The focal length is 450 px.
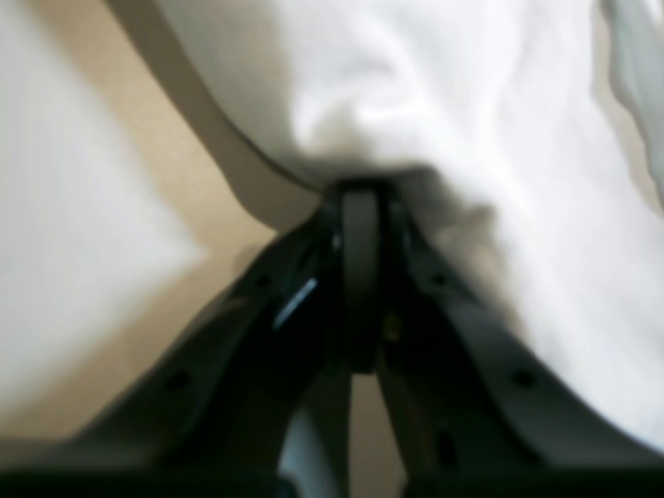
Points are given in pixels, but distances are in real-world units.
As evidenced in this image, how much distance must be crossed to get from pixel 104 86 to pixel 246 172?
36 millimetres

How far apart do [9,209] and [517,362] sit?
10.0 centimetres

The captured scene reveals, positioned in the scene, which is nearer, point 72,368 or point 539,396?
point 539,396

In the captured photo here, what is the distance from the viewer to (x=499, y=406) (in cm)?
6.0

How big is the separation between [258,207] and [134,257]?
0.031 m

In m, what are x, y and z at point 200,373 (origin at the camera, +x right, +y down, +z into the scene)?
(-0.019, 0.018, 0.067)

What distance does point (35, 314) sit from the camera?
9.5 centimetres

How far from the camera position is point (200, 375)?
0.067 m

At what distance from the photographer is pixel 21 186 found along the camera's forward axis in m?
0.094

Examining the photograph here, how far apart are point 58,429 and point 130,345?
21 mm

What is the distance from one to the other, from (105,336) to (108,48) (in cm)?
6.5

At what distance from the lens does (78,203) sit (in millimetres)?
99

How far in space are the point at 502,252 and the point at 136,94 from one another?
10.3cm

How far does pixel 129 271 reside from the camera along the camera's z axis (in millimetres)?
102

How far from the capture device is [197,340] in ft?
0.242

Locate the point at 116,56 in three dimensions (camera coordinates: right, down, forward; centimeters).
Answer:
(-4.9, -4.4, 10.4)

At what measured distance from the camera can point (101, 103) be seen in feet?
0.333

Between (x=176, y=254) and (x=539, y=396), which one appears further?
(x=176, y=254)

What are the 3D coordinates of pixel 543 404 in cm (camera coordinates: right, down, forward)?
(2.9, 2.1, 6.0)

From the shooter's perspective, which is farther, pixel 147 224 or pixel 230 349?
pixel 147 224

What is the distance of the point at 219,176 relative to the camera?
4.41 inches
